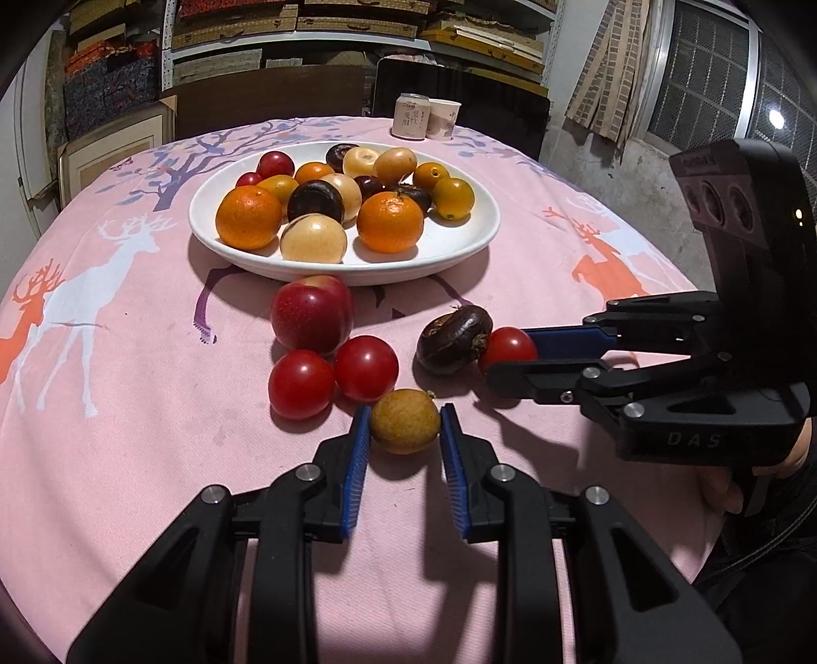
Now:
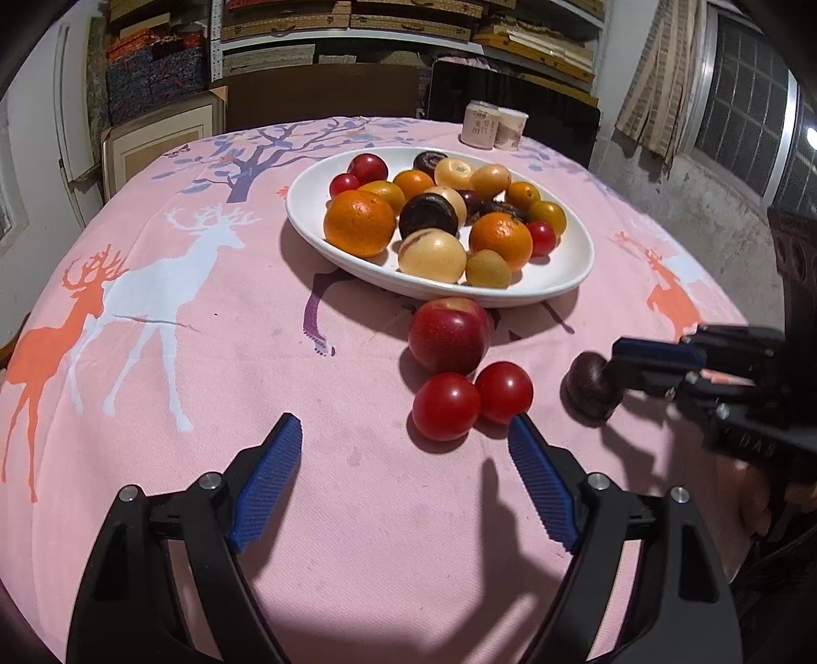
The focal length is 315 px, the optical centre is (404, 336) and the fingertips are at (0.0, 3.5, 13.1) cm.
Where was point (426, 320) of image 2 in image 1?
[282, 300]
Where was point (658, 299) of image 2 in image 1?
[586, 270]
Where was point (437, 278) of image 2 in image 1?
[312, 260]
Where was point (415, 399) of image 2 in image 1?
[270, 377]
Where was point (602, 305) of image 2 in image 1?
[515, 278]
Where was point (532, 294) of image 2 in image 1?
[411, 266]
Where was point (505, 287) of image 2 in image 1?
[385, 263]
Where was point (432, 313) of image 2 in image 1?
[288, 293]
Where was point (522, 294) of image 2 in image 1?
[399, 267]
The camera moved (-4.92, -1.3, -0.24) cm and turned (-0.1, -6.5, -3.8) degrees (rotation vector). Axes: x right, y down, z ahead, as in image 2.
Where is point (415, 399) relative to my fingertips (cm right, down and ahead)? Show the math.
Same point in image 1: (270, 377)
Lens distortion: too large to triangulate
Depth by eye ~ 13.1 cm
Right of the camera = (x - centre x) * depth / focal length = (415 - 404) * 13.1 / 315 = 0.5 cm
Down from the camera = (y - centre y) * depth / focal length = (399 - 336) * 13.1 / 315 = 2.6 cm
From the fingertips = (right, down, depth) - fingertips = (0.5, 2.6, 13.1) - (0.0, 3.5, 13.1) = (0.5, -0.9, 0.0) cm
Between the fingers? yes
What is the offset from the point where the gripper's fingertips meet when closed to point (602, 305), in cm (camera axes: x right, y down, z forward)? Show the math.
Same point in image 1: (515, 278)
Lens distortion: too large to triangulate
Depth by eye ~ 22.1 cm
Right of the camera ~ 16.4 cm
Down from the camera ~ -2.6 cm
From the fingertips = (right, down, depth) - fingertips = (16.4, -2.6, 22.1) - (0.0, 3.5, 13.1) = (16.4, -6.1, 9.0) cm
Between the fingers? no
